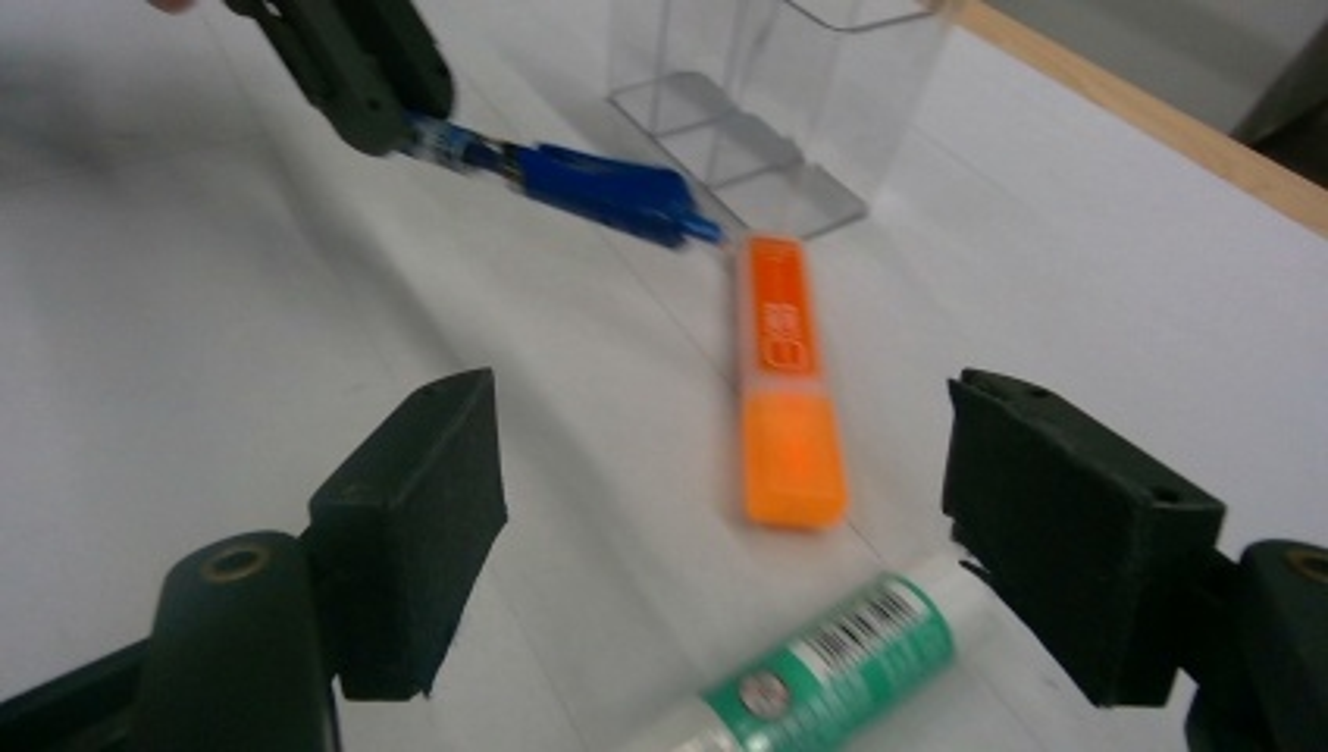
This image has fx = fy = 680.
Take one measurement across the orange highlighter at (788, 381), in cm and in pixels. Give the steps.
Real span ≈ 2.5 cm
Opposite edges: (741, 385), (826, 379)
Span in pixels = √((826 - 741)² + (385 - 379)²) = 85 px
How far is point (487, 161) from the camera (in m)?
0.165
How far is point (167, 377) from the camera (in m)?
0.200
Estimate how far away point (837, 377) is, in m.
0.228
